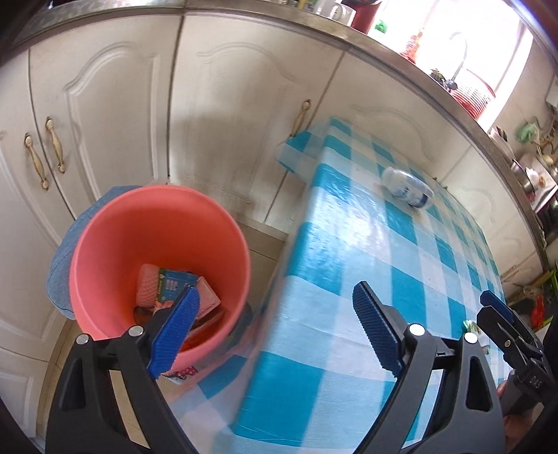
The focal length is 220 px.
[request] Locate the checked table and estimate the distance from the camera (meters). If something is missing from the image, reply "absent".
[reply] (348, 279), 0.162 meters
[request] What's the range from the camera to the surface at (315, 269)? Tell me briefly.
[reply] Around 0.158 meters.
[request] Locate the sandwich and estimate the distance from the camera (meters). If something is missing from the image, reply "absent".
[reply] absent
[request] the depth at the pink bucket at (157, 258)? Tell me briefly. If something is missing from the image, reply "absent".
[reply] Roughly 0.345 meters from the viewpoint.
